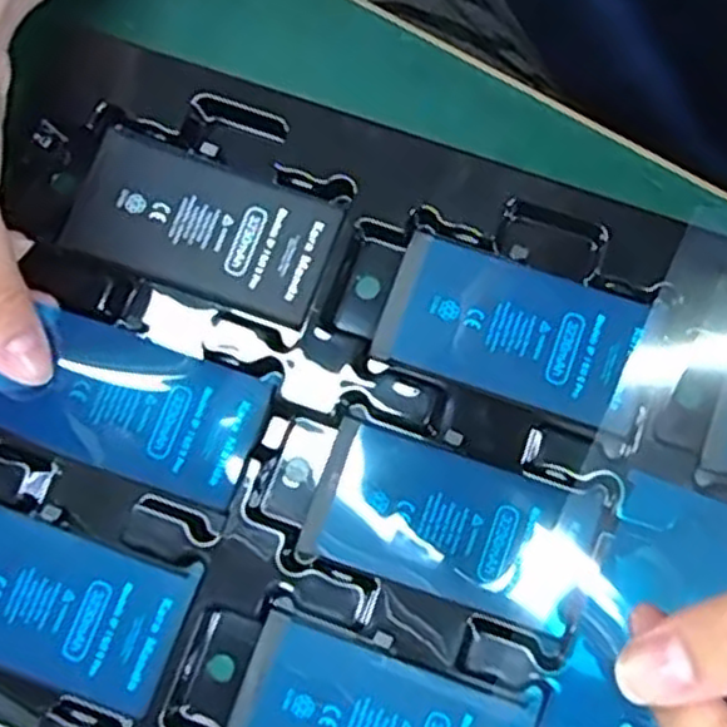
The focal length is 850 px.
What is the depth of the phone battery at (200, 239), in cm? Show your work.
Opposite edges: (81, 185), (323, 270)
Actual span ≈ 8.4 cm
Span in pixels = √((323 - 81)² + (270 - 185)²) = 256 px
Distance from the camera = focal length × actual span / span in pixels = 850 × 8.4 / 256 = 27.9 cm
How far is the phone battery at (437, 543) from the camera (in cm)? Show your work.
Opposite edges: (310, 506), (579, 589)
Actual span ≈ 8.7 cm
Span in pixels = √((579 - 310)² + (589 - 506)²) = 282 px
Distance from the camera = focal length × actual span / span in pixels = 850 × 8.7 / 282 = 26.2 cm
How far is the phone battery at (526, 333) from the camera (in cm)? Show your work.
Opposite edges: (375, 331), (632, 415)
Actual span ≈ 8.6 cm
Span in pixels = √((632 - 375)² + (415 - 331)²) = 270 px
Distance from the camera = focal length × actual span / span in pixels = 850 × 8.6 / 270 = 27.1 cm
